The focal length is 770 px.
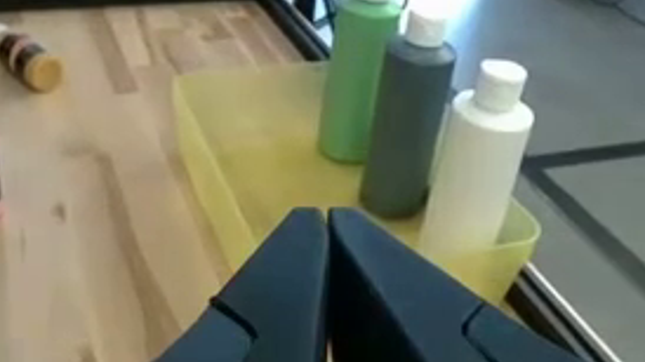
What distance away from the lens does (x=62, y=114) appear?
0.656 meters

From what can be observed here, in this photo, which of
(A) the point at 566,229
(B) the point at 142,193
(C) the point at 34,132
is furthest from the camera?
(A) the point at 566,229

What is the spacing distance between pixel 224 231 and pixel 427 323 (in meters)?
0.457

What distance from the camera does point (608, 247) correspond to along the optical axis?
79.37 inches

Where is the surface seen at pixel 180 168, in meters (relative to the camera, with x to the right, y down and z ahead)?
(-0.116, -0.011, 0.616)

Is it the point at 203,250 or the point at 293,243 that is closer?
the point at 293,243

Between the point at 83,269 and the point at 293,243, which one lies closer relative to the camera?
the point at 293,243

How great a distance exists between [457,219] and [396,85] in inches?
4.12

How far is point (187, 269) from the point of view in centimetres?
51.9

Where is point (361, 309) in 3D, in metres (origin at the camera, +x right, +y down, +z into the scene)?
(0.004, 0.013, 0.084)

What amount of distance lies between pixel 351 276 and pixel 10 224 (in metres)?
0.498

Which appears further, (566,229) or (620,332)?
(566,229)

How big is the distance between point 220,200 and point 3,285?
148mm

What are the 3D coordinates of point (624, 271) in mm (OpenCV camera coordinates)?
(733, 216, 1944)

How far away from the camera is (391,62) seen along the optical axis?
1.748ft

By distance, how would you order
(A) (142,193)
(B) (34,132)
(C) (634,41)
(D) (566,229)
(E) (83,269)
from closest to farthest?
(E) (83,269) < (A) (142,193) < (B) (34,132) < (D) (566,229) < (C) (634,41)

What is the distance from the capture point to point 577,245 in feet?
6.589

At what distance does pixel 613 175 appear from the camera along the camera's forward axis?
2310 mm

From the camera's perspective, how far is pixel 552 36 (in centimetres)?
311.5

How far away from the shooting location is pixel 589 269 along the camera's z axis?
6.345 ft

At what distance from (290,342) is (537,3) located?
3.551 m

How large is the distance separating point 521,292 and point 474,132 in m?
0.130

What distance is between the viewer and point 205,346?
0.068m
